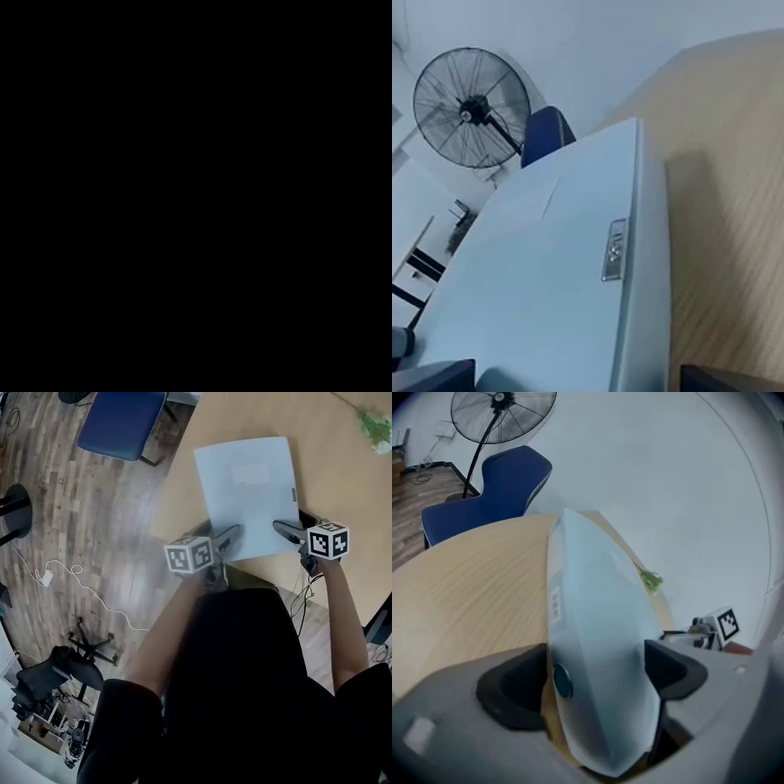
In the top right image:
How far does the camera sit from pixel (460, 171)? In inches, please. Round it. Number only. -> 110
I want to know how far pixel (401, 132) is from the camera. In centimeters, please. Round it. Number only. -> 233
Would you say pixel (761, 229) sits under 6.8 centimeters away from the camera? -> No
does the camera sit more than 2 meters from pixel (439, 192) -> Yes
